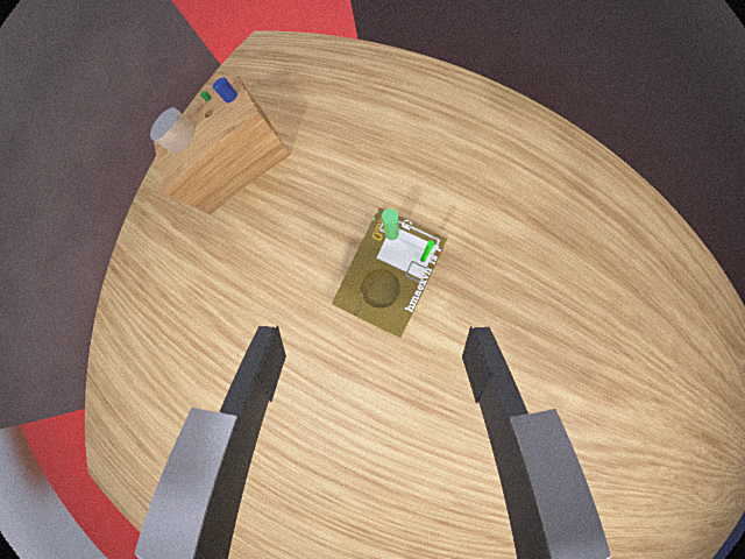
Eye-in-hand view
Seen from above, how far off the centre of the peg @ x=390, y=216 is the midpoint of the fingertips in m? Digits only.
0.07
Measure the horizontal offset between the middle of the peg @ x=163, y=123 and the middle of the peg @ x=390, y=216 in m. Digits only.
0.19
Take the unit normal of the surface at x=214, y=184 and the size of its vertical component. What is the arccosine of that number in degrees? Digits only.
90
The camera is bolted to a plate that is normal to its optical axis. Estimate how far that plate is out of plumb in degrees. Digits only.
83
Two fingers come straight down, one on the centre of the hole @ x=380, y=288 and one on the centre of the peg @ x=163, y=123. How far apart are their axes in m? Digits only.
0.20
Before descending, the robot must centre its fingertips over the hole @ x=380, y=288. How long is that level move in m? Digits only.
0.03
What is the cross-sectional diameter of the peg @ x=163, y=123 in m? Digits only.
0.03
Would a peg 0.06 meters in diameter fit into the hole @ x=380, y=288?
no
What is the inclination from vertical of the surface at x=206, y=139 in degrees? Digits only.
90
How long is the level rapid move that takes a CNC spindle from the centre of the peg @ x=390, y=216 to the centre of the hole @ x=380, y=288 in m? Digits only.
0.04
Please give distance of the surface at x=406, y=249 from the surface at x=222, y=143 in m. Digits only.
0.16
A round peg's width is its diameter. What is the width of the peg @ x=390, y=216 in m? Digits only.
0.01
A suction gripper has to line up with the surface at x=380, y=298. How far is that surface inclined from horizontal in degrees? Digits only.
0
